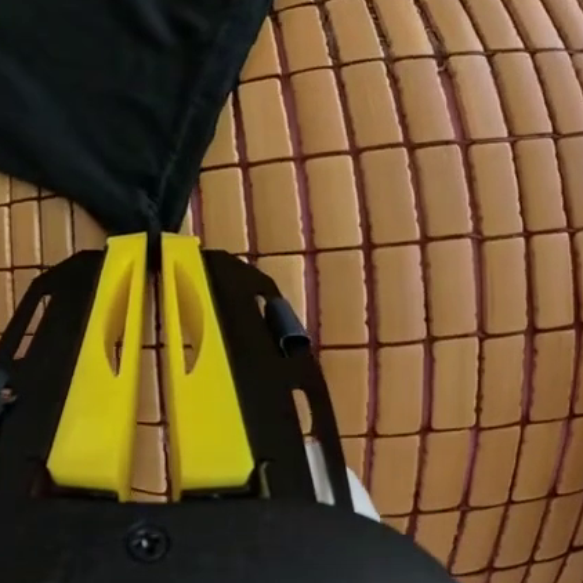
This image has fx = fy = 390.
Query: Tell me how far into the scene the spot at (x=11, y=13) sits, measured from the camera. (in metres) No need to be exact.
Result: 0.16 metres.
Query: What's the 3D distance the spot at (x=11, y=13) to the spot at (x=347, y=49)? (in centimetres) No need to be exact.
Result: 21 centimetres.
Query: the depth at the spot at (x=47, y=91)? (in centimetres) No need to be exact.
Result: 17 centimetres.
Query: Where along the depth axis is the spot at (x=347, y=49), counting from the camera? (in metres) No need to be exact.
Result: 0.15 metres.
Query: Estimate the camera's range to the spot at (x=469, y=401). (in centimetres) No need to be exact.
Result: 16 centimetres.
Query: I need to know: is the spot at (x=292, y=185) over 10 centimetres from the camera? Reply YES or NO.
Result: YES.
